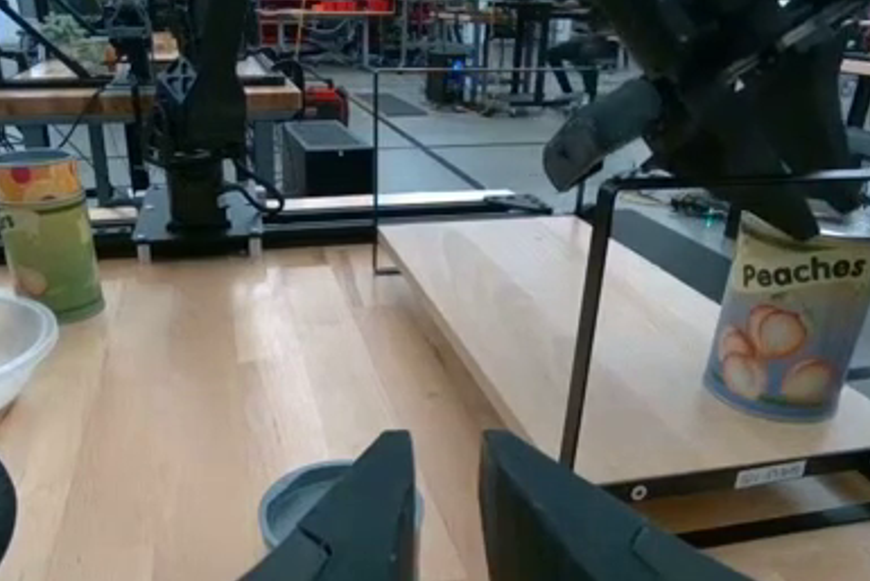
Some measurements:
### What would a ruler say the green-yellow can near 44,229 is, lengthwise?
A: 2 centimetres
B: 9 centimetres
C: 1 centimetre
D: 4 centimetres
B

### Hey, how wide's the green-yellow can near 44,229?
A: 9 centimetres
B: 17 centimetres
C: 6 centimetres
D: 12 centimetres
C

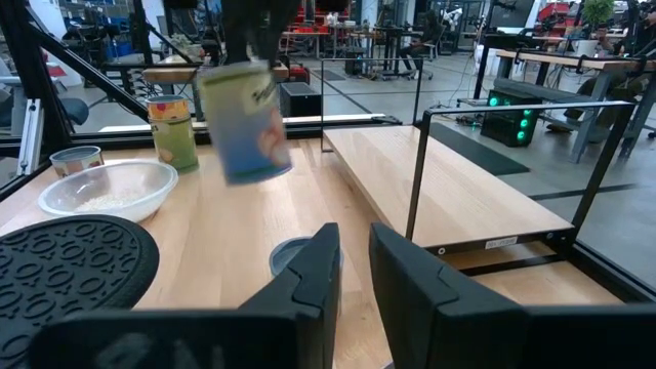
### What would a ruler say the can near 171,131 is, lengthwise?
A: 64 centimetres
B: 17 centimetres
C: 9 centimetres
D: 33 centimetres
C

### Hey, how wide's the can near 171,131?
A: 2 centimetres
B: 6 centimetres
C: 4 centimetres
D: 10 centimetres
B

